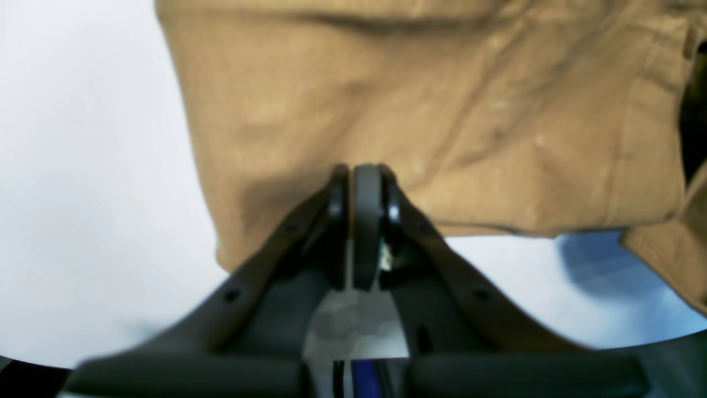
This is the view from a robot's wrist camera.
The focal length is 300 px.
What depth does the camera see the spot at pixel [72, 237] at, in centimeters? ~13.1 cm
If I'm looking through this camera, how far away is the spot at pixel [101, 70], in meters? ~0.102 m
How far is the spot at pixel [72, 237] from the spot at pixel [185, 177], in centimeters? ~6.1 cm
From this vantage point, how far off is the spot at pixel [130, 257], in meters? ~0.140 m
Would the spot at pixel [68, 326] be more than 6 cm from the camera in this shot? yes
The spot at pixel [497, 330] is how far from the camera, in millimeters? ~55 mm
